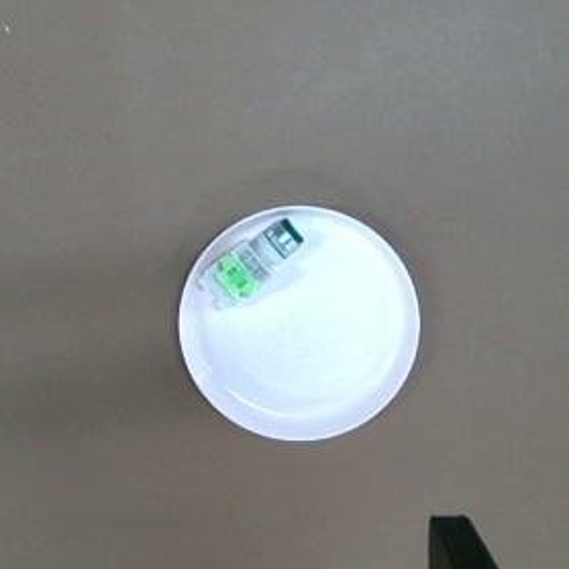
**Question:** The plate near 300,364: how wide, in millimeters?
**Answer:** About 184 mm.

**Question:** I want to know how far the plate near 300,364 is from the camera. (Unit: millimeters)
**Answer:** About 625 mm.

